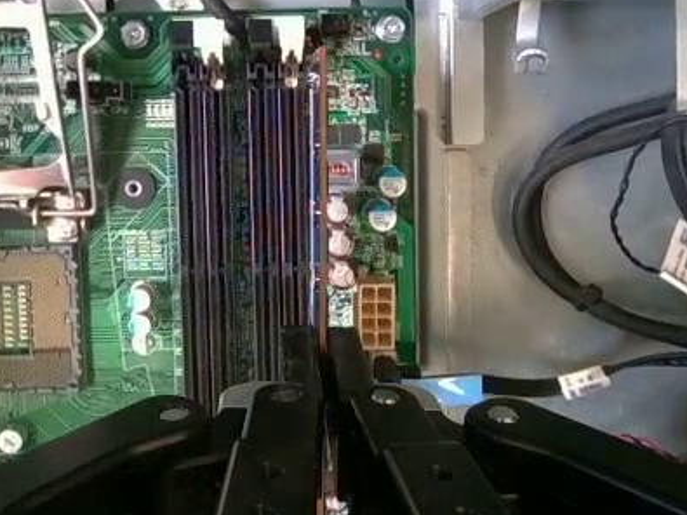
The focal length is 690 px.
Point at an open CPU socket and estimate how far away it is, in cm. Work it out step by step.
Location: (2, 322)
Endpoints: (7, 250), (10, 387)
Apparent span = √((10 - 7)² + (387 - 250)²) = 137 px
Real span ≈ 4.0 cm
Depth = focal length × real span / apparent span = 690 × 4.0 / 137 = 20.1 cm
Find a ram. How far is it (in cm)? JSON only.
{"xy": [322, 211], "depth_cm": 19.0}
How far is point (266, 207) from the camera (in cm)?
19.1
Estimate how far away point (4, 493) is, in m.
0.088
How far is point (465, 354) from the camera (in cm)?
21.4
